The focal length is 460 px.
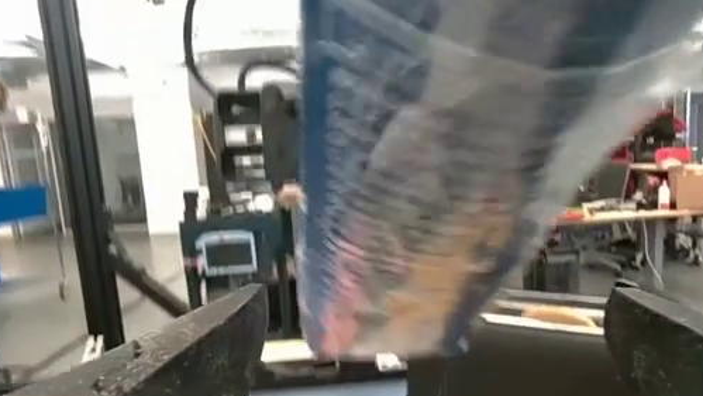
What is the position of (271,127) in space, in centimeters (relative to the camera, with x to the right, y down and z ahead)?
(-5.0, -4.4, 29.4)

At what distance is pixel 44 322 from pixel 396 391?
363.2 centimetres

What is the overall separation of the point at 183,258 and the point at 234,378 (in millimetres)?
2815

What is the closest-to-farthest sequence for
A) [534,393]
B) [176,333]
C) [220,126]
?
[176,333] → [220,126] → [534,393]

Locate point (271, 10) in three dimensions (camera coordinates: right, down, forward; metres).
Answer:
(-0.657, -1.556, 3.939)

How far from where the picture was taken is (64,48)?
625 millimetres

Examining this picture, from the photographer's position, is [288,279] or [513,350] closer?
[513,350]

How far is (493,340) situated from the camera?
399mm

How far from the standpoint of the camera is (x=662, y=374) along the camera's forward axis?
0.079 metres

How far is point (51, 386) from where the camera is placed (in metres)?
0.062

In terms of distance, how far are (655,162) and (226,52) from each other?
3.534 m

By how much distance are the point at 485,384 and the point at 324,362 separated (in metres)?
0.341

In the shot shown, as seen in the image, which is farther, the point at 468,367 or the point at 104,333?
the point at 104,333

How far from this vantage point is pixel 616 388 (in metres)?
0.353

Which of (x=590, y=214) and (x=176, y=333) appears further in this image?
(x=590, y=214)

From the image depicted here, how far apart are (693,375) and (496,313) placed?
37.4 centimetres

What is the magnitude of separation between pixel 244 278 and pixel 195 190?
2.064ft

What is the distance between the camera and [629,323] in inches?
3.49

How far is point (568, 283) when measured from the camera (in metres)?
2.713

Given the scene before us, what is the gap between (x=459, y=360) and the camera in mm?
418

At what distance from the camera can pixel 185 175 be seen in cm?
413.1

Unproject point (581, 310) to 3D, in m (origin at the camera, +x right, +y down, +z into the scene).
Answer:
(0.221, 0.108, 0.417)

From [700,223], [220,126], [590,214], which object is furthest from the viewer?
[700,223]
